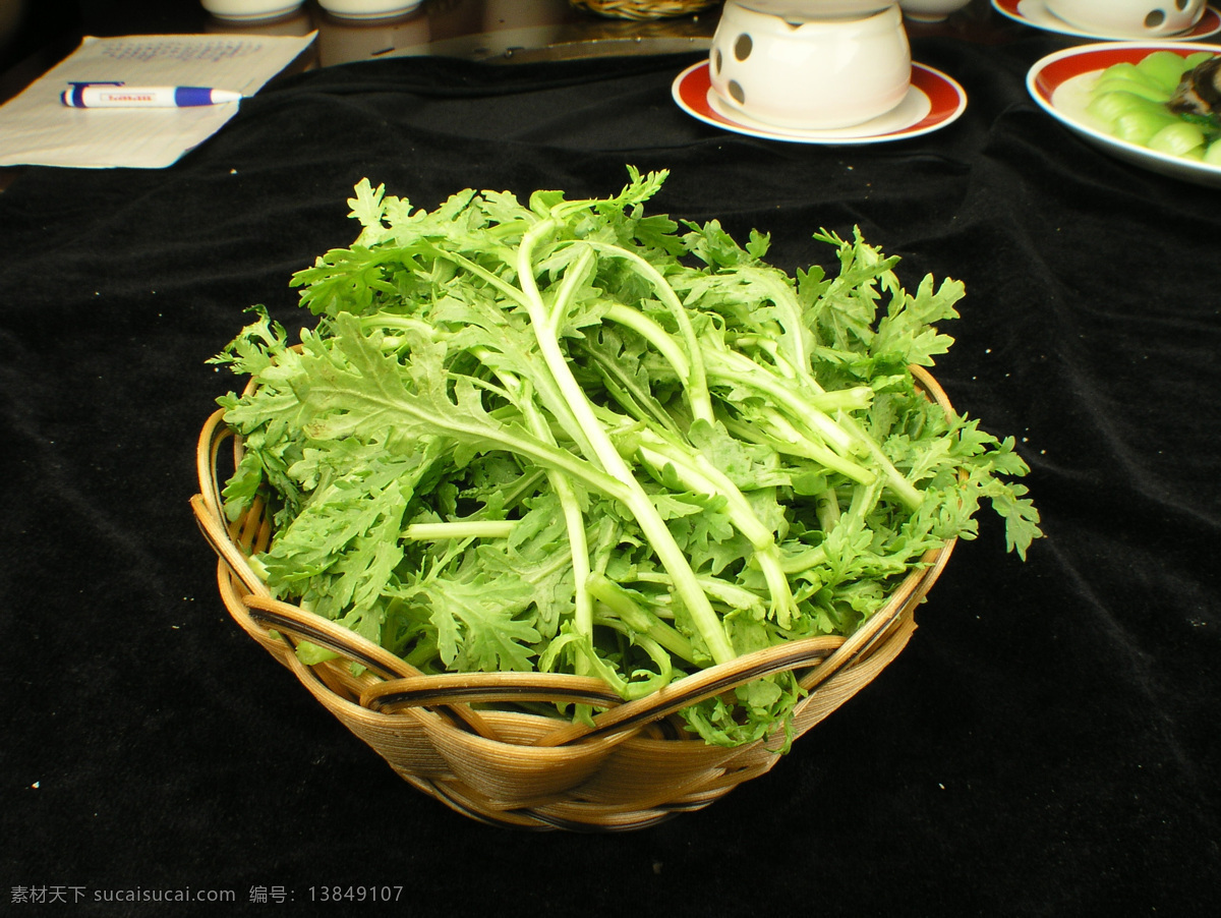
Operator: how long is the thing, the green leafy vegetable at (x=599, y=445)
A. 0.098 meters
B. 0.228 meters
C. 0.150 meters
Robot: B
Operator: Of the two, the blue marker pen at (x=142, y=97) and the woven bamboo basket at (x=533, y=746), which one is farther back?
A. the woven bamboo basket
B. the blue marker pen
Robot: B
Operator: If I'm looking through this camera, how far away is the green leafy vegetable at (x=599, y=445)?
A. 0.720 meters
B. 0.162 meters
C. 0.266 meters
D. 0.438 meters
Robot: C
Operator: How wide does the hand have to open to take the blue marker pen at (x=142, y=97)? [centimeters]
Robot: 1.3 centimeters
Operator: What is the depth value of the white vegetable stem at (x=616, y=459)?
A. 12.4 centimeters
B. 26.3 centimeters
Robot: B
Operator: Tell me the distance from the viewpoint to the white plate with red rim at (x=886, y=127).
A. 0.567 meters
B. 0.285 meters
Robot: A
